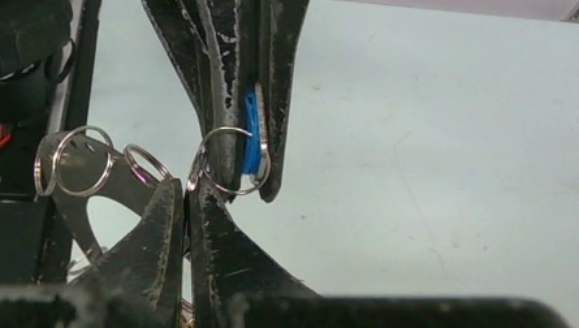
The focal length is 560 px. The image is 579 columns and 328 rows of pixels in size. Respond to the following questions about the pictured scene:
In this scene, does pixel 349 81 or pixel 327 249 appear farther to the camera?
pixel 349 81

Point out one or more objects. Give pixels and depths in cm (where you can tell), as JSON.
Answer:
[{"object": "keyring", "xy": [82, 168]}, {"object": "blue tag", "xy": [251, 145], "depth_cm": 14.0}]

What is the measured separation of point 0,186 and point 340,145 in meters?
0.320

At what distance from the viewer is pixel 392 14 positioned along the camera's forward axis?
0.745m

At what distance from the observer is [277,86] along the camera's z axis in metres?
0.139

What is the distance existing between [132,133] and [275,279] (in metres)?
0.455

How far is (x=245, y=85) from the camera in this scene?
0.137 m

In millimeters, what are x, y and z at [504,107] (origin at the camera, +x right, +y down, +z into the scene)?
(236, -65, 674)

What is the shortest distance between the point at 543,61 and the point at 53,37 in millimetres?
605

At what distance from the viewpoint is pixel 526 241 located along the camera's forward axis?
55.2cm

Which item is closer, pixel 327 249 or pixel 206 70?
pixel 206 70

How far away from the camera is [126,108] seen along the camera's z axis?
0.529 meters

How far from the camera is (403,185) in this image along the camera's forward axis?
558mm

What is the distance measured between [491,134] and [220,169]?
1.781 ft

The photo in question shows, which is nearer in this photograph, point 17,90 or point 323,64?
point 17,90

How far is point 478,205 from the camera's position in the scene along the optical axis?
0.567 m

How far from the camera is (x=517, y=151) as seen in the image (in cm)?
63.1

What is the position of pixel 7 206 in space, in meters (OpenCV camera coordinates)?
(-0.227, 0.035, 0.422)
